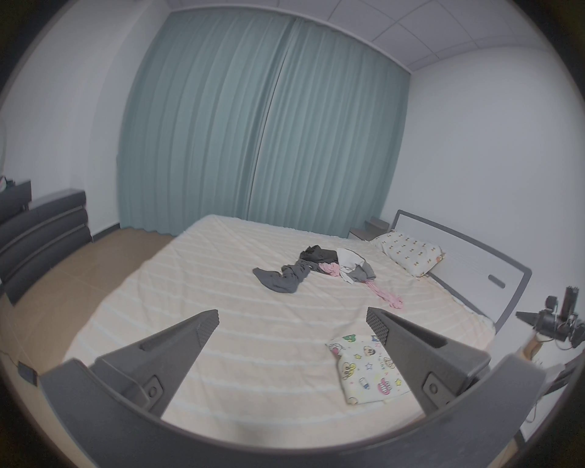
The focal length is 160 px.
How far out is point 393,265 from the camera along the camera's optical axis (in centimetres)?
112.0

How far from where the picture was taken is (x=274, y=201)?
65.22 inches

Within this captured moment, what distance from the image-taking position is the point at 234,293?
0.554 metres

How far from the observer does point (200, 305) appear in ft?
1.488

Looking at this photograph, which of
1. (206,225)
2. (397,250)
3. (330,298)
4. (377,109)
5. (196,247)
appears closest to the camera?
(330,298)

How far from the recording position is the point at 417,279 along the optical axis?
0.966 meters

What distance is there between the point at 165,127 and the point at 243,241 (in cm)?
152.7

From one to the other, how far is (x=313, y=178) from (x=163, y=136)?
167.1 centimetres

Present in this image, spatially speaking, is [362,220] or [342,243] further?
[362,220]

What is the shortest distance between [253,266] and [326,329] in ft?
1.454

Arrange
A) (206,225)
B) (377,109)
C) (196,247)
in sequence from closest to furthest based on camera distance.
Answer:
1. (196,247)
2. (206,225)
3. (377,109)

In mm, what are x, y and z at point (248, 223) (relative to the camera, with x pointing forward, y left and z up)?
(1360, 378, 94)

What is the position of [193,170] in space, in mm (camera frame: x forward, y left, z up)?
(1399, 1005, 658)

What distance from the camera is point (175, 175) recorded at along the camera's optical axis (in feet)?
4.515

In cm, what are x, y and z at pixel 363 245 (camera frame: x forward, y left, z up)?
(146.3, -69.9, -11.3)

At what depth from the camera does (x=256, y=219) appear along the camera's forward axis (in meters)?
1.689

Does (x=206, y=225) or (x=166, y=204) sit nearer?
(x=206, y=225)

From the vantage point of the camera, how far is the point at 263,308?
1.722 feet

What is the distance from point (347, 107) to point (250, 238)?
1.726 m

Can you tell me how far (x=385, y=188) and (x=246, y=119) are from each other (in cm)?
181.9

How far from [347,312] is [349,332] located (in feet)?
0.368

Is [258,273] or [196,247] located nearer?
[258,273]

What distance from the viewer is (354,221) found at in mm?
1966
